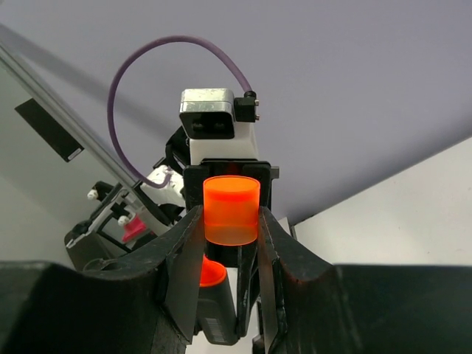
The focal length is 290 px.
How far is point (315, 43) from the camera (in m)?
0.676
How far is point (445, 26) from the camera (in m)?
0.666
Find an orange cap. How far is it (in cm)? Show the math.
Location: (230, 195)
Edge pixels: (231, 175), (231, 245)
Size in the image = 245 - 175 = 70 px
Actual size ≈ 3.3 cm
Distance from the camera = focal length * actual size / size in the image = 290 * 3.3 / 70 = 13.7 cm
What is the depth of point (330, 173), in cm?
84.7
